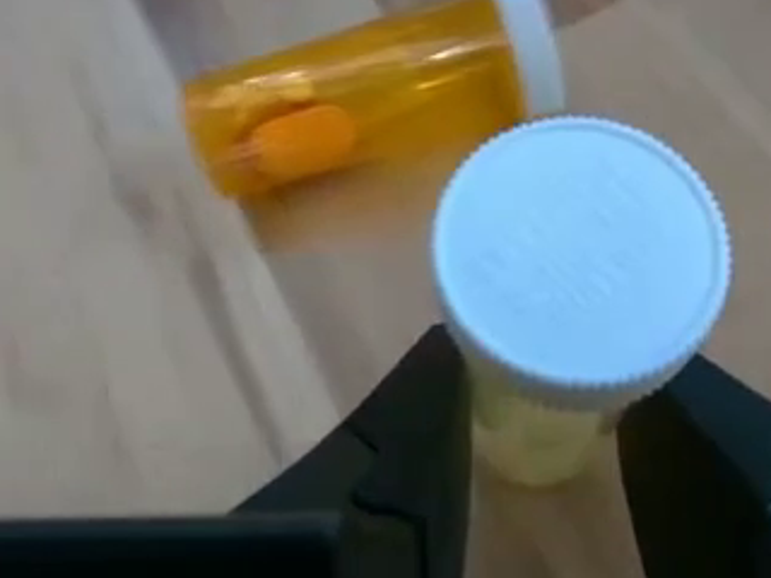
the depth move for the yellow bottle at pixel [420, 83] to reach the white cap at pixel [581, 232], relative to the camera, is closer
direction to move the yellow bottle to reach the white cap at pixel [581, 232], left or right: right
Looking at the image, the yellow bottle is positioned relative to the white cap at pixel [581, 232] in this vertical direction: up.
